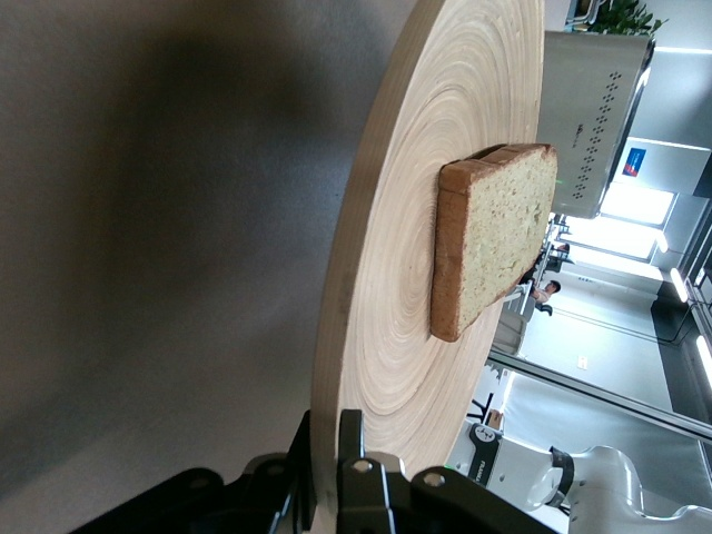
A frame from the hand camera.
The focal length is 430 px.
(1) checking depth order, the surface at (x=79, y=310) or the plate near (x=389, y=366) nearer the camera?
Solution: The surface at (x=79, y=310).
(2) Which is at less depth: the surface at (x=349, y=272) or the surface at (x=140, y=445)?
Solution: The surface at (x=349, y=272).
(3) Tell me if the surface at (x=32, y=193) is beyond 20 centimetres from the camera.
Solution: Nope.
(4) depth from camera for the surface at (x=549, y=375)
In centimetres, please.
Solution: About 135.8 centimetres.
(5) From the viewpoint of this shot, is the surface at (x=503, y=485) under 31 centimetres away?
Solution: Nope.
(6) Let me check the distance from the plate near (x=389, y=366) to the surface at (x=32, y=193). In centimetres, please.
Solution: About 14.5 centimetres.
(7) What is the distance between the camera and the surface at (x=30, y=221), in centimetres?
Solution: About 12.6 centimetres.
(8) The surface at (x=140, y=445) from the surface at (x=30, y=221), distance, in centimetres?
Solution: About 11.2 centimetres.
